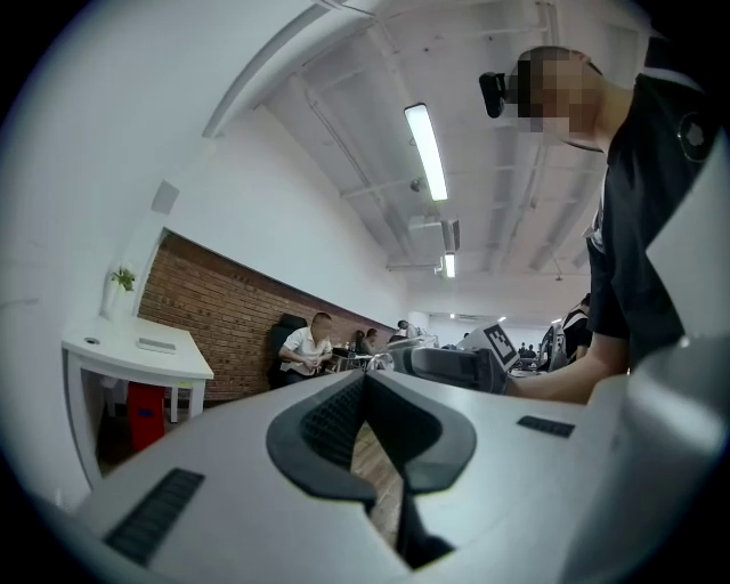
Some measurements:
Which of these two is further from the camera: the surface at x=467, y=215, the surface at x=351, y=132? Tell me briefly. My answer is the surface at x=467, y=215.
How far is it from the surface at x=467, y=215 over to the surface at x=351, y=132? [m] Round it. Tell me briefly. The distance is about 2.4 m.
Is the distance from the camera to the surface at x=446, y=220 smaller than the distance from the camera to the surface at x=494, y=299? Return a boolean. True
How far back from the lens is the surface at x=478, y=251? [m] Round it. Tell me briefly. 3.6 m, roughly.
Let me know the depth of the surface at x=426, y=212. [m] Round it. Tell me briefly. About 2.8 m from the camera.
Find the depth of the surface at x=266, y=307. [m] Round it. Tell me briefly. 1.7 m.
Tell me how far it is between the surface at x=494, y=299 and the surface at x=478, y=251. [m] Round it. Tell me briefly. Just about 1.6 m.
